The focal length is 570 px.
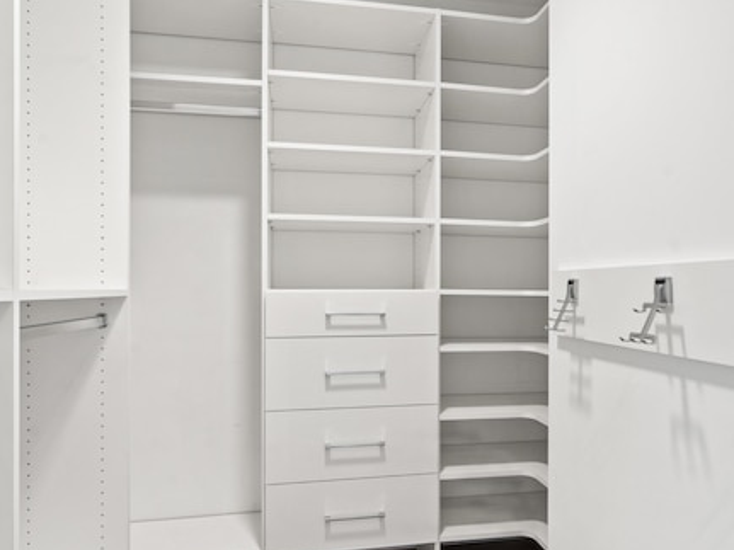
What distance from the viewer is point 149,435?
93.5 inches

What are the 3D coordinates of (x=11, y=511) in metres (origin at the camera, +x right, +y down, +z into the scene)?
(-0.56, 0.38, 0.95)

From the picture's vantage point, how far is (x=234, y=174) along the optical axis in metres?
2.43

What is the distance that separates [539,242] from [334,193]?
0.96 m

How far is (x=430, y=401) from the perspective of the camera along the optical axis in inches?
82.5

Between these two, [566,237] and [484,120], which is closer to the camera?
[566,237]

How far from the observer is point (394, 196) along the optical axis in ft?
8.14

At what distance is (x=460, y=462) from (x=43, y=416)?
147cm

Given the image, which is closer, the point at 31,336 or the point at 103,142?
the point at 31,336

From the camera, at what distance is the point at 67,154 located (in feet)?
5.48

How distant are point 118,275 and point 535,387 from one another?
5.79 ft

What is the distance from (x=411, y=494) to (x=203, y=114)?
66.7 inches

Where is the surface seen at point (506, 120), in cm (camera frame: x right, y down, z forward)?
(62, -68, 249)

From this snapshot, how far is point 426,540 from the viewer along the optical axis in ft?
6.83

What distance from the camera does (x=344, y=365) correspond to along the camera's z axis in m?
2.05

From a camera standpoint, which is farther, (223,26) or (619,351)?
(223,26)

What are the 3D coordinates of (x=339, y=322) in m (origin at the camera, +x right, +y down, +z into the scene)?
(-0.09, 0.17, 2.05)

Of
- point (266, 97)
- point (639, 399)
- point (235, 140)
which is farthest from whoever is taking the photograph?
point (235, 140)

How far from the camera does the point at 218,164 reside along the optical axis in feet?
7.93

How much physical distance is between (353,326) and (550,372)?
71 cm

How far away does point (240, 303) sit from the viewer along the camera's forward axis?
243cm

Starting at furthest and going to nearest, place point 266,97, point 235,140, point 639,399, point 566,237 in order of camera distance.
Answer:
point 235,140 > point 266,97 > point 566,237 > point 639,399

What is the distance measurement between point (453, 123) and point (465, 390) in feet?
3.88
